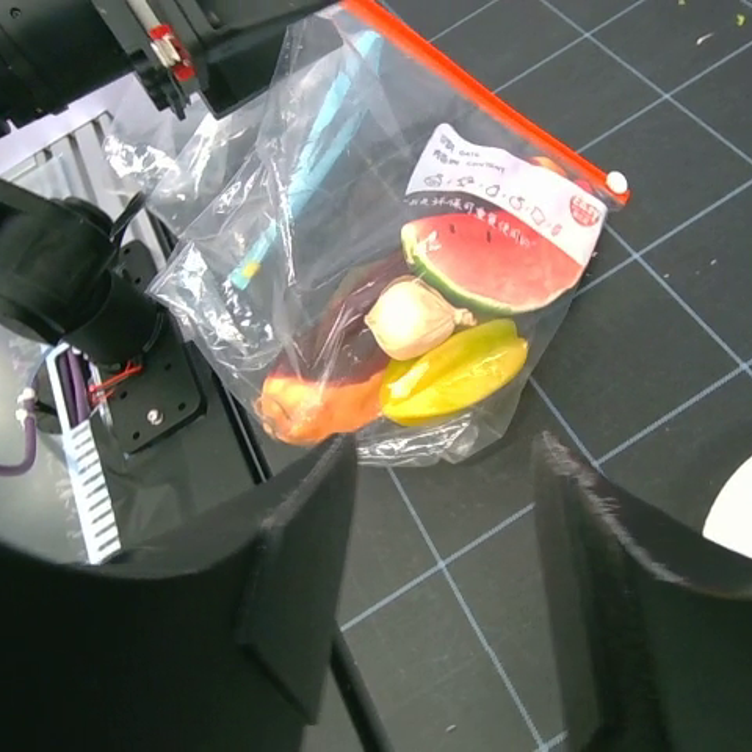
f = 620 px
From the viewpoint of this photo, the peach ball at (x=412, y=318) is 33.0 cm away.
From the viewpoint of this photo, the watermelon slice at (x=491, y=267) is 35.1 cm away.
From the viewpoint of this photo, the bag at (x=310, y=204) is 33.7 cm away.
The peach ball at (x=412, y=318) and the bag at (x=310, y=204) are 8.5 cm apart.
